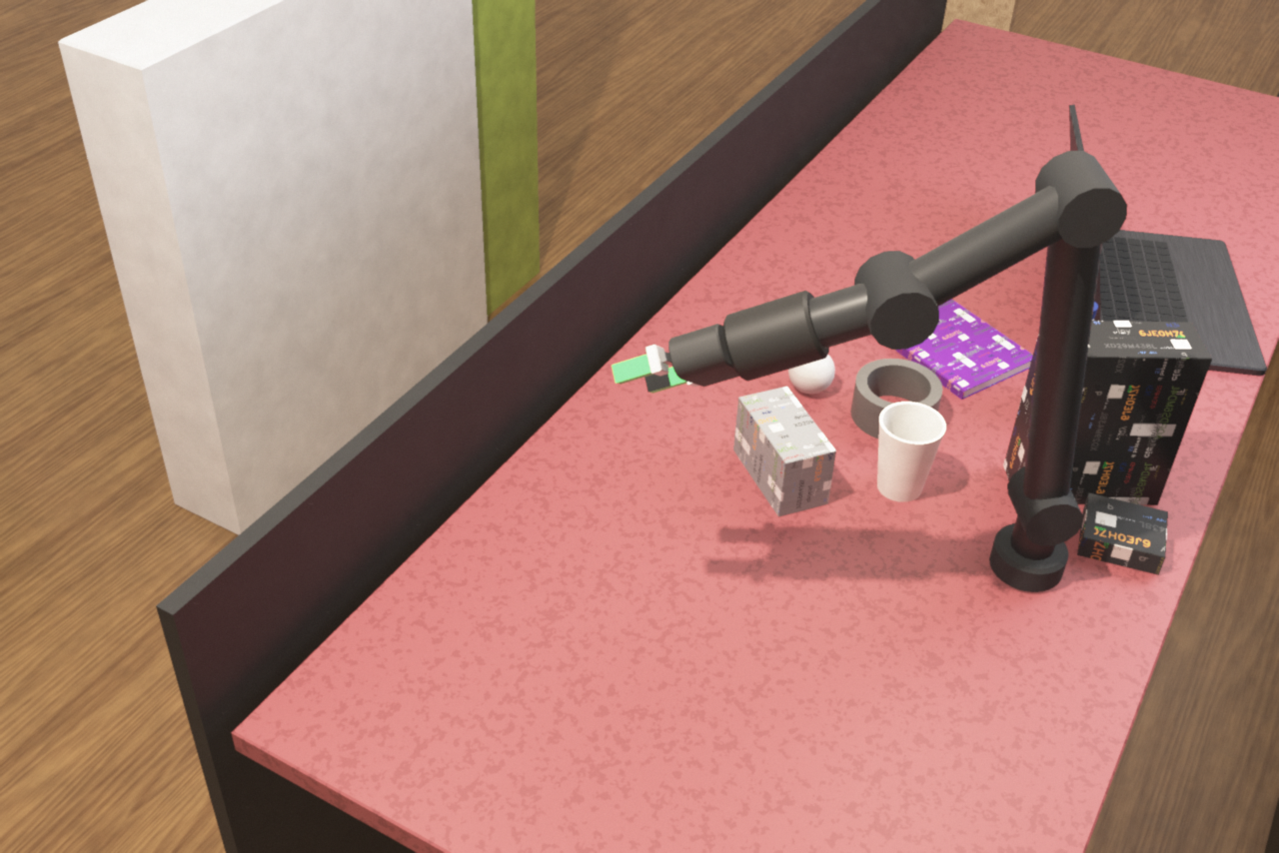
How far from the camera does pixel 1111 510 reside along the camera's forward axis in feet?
4.954

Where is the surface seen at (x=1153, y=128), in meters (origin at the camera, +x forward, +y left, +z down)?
(2.274, -0.850, -0.493)

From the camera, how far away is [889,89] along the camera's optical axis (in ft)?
7.724

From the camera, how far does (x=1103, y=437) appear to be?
149.4 cm

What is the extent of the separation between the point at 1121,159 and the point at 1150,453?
84.2cm

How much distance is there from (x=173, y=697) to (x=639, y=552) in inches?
50.60

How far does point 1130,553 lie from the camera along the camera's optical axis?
1469 millimetres

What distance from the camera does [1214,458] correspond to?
1.627m

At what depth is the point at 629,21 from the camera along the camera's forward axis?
183.93 inches

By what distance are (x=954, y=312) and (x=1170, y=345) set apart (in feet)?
1.339

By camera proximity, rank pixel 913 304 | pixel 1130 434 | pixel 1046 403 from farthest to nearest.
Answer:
pixel 1130 434, pixel 1046 403, pixel 913 304

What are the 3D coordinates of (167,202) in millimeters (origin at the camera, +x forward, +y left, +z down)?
(2235, 767, -365)

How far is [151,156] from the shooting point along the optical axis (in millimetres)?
2190

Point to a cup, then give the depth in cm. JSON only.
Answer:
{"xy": [906, 457], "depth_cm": 150.0}

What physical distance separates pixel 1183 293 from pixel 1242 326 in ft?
0.306

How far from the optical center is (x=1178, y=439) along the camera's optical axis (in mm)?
1498

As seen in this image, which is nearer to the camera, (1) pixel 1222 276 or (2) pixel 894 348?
(2) pixel 894 348

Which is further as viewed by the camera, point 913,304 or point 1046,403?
point 1046,403
